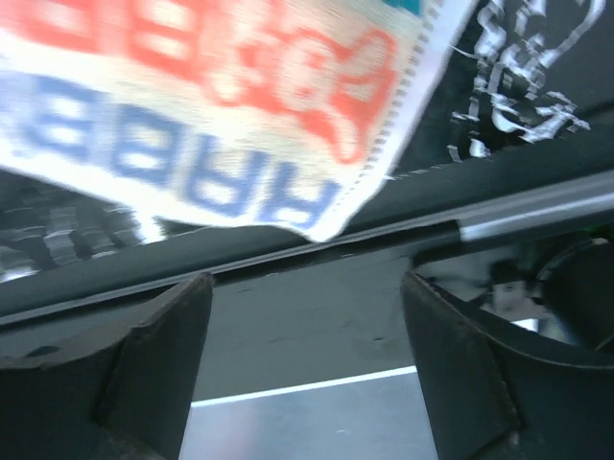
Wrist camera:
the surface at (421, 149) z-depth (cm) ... 18.9
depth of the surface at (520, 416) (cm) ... 6.5
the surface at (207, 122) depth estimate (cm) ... 18.1
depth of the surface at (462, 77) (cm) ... 16.8
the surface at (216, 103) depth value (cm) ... 17.6
